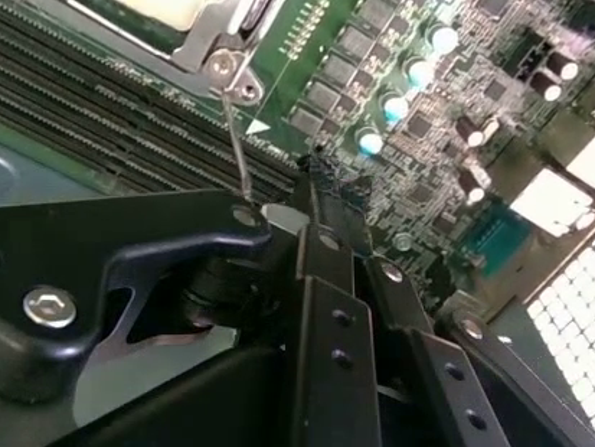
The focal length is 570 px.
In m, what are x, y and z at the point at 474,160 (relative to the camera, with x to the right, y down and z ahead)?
(0.065, -0.023, 0.213)

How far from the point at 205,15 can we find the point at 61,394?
13.7 centimetres

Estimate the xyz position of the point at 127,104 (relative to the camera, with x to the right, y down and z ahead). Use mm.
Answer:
(-59, -41, 198)

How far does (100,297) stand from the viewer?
0.076 meters

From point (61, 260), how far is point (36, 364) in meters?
0.017

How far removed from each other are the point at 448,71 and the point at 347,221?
0.283 ft

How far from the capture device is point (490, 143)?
20.9 centimetres

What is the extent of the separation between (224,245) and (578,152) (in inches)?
5.25

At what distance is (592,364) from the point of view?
16.5 centimetres

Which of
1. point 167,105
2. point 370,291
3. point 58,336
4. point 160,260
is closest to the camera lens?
point 58,336

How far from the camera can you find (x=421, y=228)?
0.743ft

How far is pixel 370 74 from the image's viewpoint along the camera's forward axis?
0.196 meters

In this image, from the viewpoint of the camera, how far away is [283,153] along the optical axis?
0.687 feet

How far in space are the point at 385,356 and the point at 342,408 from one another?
0.106 feet

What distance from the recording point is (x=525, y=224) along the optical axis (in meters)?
0.216

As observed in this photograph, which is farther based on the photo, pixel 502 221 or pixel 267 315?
pixel 502 221

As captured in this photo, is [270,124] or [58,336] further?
[270,124]

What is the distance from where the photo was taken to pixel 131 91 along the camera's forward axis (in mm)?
196

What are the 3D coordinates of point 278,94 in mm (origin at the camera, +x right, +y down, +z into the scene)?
(-6, -44, 198)

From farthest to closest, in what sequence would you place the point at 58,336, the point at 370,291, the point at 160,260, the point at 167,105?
the point at 167,105 > the point at 370,291 > the point at 160,260 > the point at 58,336

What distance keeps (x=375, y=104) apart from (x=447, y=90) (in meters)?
0.025

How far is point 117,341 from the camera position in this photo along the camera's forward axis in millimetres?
94

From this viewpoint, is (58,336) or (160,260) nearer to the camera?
(58,336)
